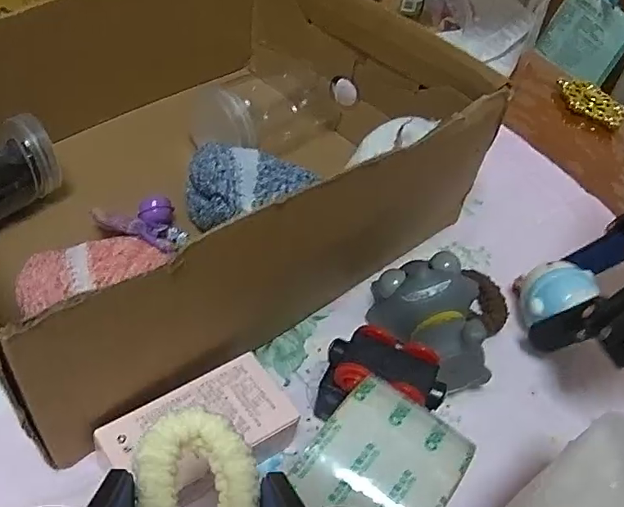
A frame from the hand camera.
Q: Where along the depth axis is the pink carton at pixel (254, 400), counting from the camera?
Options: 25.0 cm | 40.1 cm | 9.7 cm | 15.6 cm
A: 25.0 cm
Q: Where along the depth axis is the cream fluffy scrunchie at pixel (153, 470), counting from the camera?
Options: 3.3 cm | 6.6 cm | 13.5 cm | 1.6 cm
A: 13.5 cm
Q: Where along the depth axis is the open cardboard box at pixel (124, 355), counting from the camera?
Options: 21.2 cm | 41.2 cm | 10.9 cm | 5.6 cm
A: 21.2 cm
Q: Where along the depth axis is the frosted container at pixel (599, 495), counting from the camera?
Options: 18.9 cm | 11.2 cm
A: 18.9 cm
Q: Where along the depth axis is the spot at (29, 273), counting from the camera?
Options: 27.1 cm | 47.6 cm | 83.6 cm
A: 27.1 cm
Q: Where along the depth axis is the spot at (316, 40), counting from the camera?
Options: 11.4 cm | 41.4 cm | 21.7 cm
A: 41.4 cm
